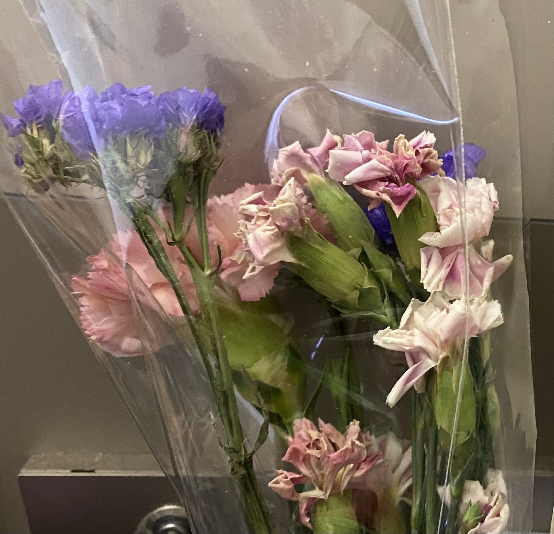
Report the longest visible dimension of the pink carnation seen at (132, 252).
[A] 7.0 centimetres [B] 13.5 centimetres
A
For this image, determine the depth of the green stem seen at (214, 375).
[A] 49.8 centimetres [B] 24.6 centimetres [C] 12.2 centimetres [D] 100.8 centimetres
B
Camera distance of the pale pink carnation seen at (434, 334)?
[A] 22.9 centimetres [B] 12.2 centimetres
A
